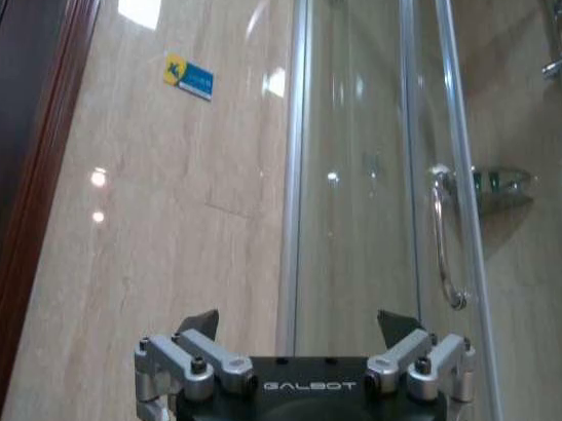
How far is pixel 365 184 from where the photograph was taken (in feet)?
2.16

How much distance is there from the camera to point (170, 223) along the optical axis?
0.73 meters

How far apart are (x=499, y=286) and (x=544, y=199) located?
0.827ft

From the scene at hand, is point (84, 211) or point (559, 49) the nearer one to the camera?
point (84, 211)

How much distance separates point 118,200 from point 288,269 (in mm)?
391

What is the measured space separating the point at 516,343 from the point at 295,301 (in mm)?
773

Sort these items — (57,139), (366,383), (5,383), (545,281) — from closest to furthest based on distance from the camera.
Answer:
(366,383) → (5,383) → (57,139) → (545,281)

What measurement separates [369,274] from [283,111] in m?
0.48

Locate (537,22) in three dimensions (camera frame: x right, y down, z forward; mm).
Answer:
(940, -517, 1212)

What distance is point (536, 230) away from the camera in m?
1.07

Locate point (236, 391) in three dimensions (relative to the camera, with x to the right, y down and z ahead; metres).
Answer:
(-0.016, 0.049, 0.121)

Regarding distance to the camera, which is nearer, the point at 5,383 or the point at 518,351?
the point at 5,383

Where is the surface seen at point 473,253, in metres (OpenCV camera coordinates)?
(0.269, 0.045, 0.467)

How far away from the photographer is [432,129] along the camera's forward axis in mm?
554

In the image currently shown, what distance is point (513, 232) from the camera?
113.9 centimetres

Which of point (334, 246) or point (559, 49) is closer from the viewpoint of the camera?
point (334, 246)

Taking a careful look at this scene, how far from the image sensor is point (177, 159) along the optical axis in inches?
30.23

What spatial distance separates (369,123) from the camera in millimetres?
689

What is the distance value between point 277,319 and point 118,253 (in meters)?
0.36

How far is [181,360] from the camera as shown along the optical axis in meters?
0.13

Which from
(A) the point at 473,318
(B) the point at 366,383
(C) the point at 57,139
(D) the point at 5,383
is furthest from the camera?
(C) the point at 57,139

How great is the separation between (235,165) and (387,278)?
0.44 metres

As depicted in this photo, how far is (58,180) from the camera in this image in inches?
24.69
